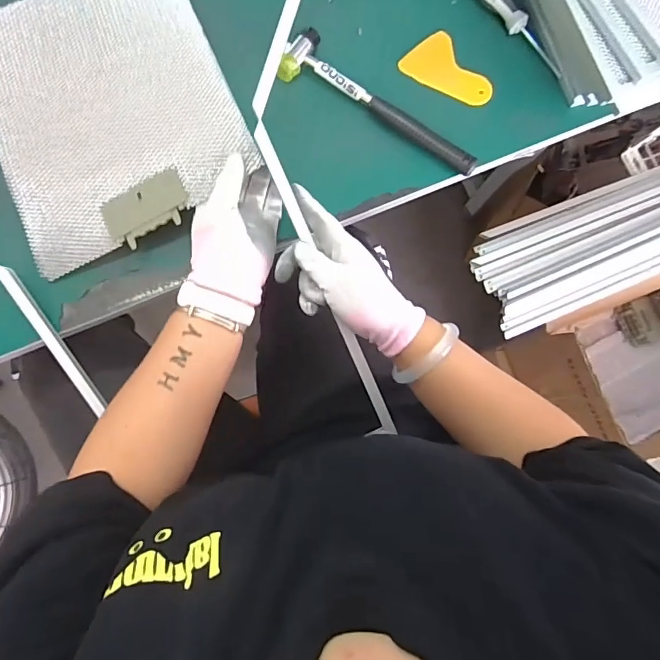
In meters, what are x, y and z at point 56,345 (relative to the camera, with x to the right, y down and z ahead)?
(-0.278, 0.016, 0.455)

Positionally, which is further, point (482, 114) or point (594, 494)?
point (482, 114)

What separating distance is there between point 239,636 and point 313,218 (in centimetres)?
33.0

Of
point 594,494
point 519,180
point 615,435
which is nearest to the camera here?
point 594,494

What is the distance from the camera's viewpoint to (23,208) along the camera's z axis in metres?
0.453

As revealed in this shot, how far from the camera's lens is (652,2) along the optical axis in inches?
18.14

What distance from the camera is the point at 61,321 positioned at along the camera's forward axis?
0.460 meters

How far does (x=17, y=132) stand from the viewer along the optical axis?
463 mm

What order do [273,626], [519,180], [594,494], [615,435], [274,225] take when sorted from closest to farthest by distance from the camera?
[273,626], [594,494], [274,225], [615,435], [519,180]

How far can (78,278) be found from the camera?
46.3 centimetres

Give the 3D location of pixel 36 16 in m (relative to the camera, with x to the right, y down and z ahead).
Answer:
(-0.326, -0.348, 0.483)

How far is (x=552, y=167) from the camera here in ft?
3.624

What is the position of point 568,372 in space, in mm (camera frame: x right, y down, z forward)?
(411, 72, 842)

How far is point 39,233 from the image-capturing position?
0.453 meters

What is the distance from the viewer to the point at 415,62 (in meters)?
0.527

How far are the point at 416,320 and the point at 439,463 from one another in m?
0.131

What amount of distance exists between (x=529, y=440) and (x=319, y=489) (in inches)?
7.84

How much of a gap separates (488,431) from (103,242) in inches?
16.22

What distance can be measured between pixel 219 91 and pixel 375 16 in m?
0.221

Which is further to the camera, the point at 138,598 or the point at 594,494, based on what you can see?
the point at 594,494

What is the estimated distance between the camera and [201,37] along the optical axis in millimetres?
461

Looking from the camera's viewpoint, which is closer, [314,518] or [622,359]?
[314,518]

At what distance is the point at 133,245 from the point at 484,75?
0.433m
